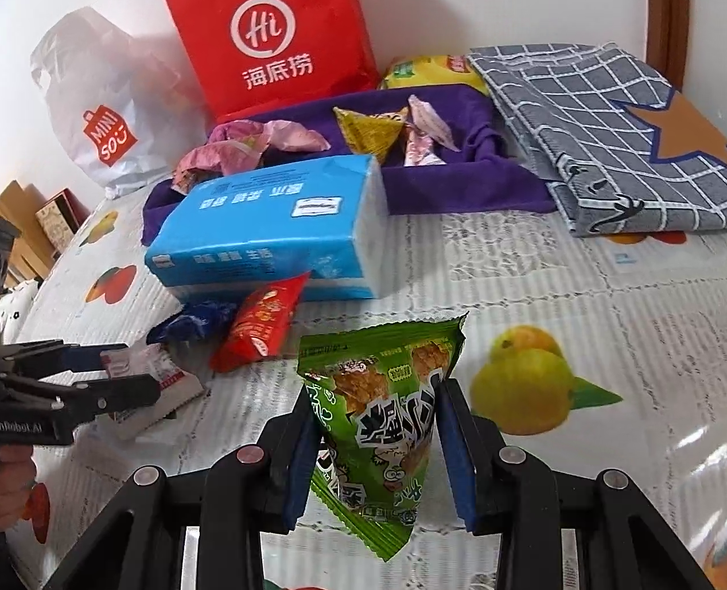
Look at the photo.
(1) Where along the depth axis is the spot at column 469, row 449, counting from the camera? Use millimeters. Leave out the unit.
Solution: 79
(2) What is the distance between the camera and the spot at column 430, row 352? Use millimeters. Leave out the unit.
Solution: 111
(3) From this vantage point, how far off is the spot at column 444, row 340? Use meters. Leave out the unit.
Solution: 0.116
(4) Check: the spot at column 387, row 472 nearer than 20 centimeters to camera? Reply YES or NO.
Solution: YES.
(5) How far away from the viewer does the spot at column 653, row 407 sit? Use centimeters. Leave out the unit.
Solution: 12.5
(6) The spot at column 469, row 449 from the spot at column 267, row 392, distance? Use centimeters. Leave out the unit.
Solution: 13.5
